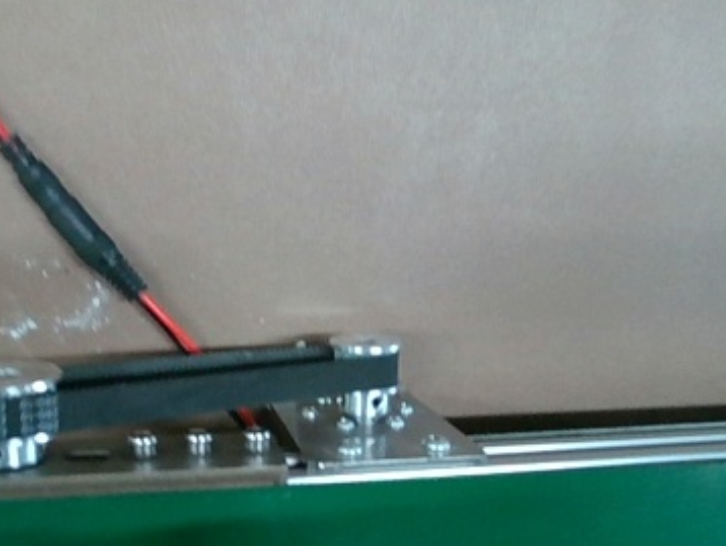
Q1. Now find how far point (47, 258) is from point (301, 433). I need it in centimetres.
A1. 9.6

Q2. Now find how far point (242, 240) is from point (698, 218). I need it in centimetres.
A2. 16.7

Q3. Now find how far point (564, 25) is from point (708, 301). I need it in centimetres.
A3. 11.6

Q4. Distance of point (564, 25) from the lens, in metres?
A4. 0.275

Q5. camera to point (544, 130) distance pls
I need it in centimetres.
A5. 27.8

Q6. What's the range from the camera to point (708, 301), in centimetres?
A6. 30.9

